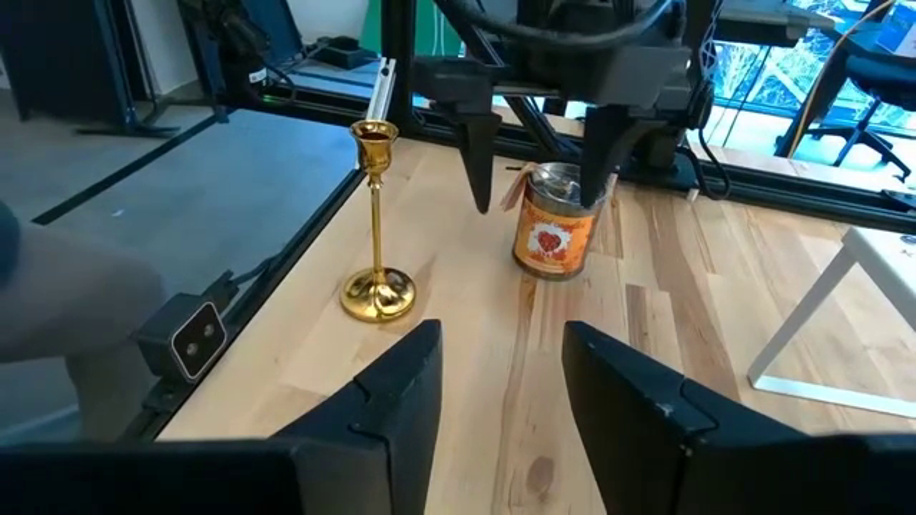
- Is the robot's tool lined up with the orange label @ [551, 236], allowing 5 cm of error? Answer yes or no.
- no
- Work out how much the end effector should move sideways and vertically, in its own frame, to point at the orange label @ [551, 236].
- right: 6.7 cm, down: 7.7 cm
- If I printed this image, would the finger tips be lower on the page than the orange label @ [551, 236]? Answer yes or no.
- yes
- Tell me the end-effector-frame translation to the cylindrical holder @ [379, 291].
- left: 8.8 cm, down: 11.5 cm, forward: 27.5 cm
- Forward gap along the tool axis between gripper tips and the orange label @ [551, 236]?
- approx. 31.3 cm
